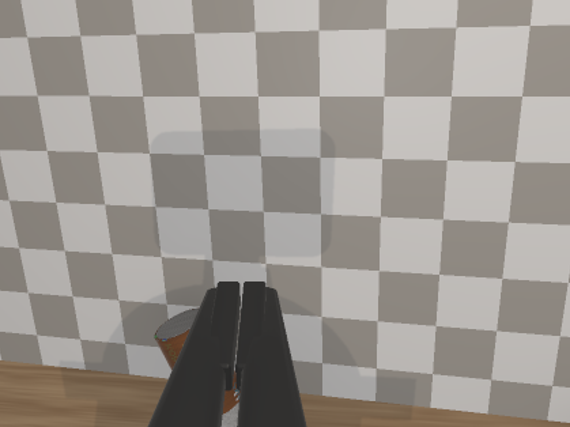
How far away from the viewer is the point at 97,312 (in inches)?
8.18

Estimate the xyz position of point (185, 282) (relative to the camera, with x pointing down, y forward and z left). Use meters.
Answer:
(0.023, 0.196, 0.033)

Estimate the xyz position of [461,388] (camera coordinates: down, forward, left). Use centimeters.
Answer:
(5.6, 19.0, -5.7)

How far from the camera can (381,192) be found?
171mm

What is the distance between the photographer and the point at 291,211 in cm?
17.9

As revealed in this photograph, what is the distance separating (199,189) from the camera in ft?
0.599

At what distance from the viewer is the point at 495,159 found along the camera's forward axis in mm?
161

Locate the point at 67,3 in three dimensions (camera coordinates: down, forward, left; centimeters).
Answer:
(-6.2, 16.9, 6.4)

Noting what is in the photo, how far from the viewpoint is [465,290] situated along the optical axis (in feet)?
0.582

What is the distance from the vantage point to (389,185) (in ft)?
0.558

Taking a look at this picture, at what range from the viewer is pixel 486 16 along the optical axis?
5.86 inches

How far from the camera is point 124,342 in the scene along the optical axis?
0.210 m
